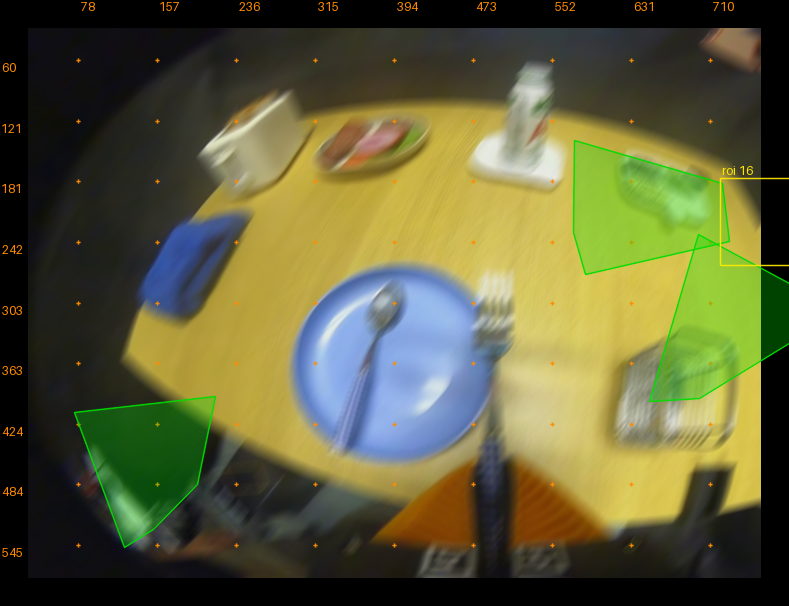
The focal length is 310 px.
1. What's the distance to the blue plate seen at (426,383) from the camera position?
Approximately 28 centimeters.
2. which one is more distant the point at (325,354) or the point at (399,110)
the point at (399,110)
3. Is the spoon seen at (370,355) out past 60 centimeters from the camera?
No.
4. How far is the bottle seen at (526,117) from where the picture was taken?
32 centimeters, roughly.
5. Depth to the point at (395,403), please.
Looks like 28 centimeters.
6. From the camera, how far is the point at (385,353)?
Maybe 31 centimeters.
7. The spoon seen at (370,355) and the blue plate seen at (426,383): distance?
I get 6 centimeters.
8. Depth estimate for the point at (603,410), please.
I'd estimate 23 centimeters.
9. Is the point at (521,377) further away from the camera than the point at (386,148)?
No.
